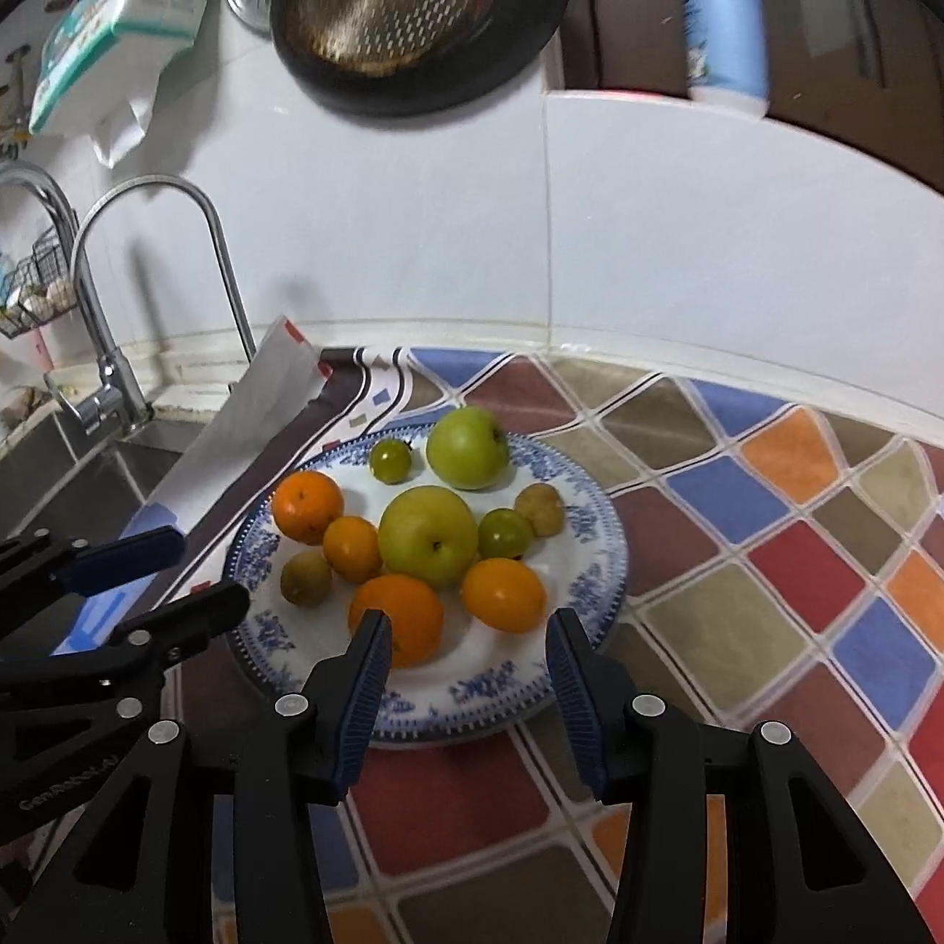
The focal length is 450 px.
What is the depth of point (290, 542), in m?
0.246
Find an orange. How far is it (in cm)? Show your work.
Location: (412, 608)
Edge pixels: (362, 585), (437, 648)
Span in the image = sqrt((437 - 362)**2 + (648 - 585)**2) = 98 px
True span ~ 4.1 cm
Depth = focal length * true span / span in the image = 450 * 4.1 / 98 = 18.8 cm
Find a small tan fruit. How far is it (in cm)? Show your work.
Location: (536, 502)
Edge pixels: (525, 488), (561, 530)
Span in the image = sqrt((561 - 525)**2 + (530 - 488)**2) = 55 px
True span ~ 3.0 cm
Depth = focal length * true span / span in the image = 450 * 3.0 / 55 = 24.5 cm
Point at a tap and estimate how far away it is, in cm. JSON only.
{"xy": [125, 404], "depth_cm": 42.6}
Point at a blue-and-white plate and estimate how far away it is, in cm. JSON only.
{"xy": [484, 680], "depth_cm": 17.6}
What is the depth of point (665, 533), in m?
0.239
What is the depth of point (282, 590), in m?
0.210
